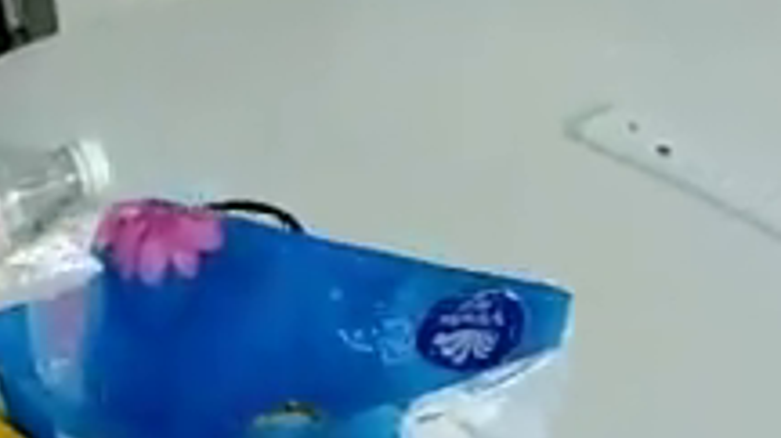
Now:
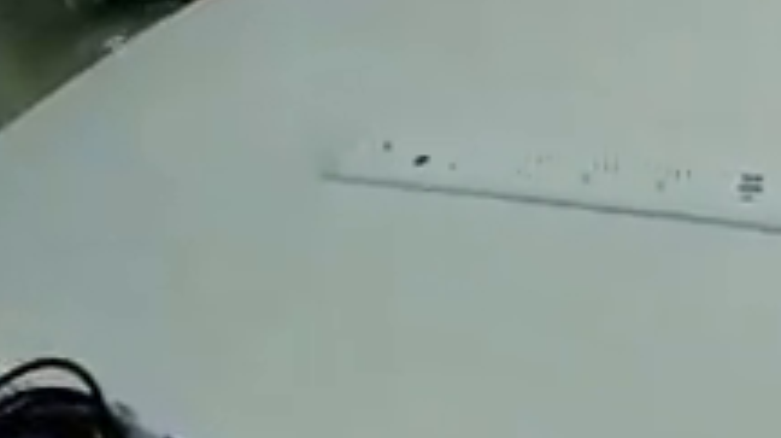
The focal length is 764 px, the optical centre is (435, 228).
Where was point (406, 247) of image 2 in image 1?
[637, 225]
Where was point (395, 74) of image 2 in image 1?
[646, 63]
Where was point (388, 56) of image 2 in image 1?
[642, 44]
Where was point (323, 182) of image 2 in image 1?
[563, 138]
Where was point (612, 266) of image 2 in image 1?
out of view
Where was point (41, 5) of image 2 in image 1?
out of view
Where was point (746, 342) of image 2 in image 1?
out of view
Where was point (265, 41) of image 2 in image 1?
out of view
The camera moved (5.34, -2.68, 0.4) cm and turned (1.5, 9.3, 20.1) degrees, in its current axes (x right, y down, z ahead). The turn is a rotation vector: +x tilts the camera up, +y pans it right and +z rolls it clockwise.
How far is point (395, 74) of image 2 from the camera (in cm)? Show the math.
In image 1: (646, 63)
Lens distortion: too large to triangulate
Depth ~ 60.4 cm
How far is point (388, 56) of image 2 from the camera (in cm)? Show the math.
In image 1: (642, 44)
Lens distortion: too large to triangulate
Depth ~ 63.5 cm
